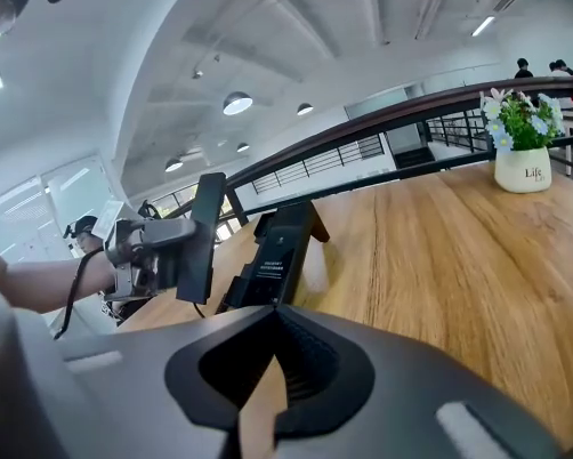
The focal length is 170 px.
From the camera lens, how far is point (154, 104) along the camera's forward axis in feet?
7.97

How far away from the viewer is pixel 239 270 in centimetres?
38.0

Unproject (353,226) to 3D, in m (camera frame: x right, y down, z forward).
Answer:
(0.141, -0.005, 0.354)

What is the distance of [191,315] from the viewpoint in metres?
0.28

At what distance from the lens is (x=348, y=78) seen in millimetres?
3834

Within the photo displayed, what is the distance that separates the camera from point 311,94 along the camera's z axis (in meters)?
4.50

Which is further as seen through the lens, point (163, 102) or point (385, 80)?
point (385, 80)

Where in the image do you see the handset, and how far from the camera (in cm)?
(204, 234), 22.4 cm

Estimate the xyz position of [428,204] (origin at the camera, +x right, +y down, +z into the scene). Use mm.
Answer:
(289, -47, 296)

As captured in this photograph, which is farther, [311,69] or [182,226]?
[311,69]

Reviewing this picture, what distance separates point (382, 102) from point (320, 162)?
2.83m

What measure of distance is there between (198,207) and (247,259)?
209mm

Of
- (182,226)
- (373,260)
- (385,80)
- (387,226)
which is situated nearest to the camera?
(182,226)

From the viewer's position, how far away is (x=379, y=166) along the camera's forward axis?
15.726ft

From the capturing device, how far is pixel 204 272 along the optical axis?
0.21m

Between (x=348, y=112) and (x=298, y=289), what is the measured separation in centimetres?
623.3

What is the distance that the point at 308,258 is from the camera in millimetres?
315
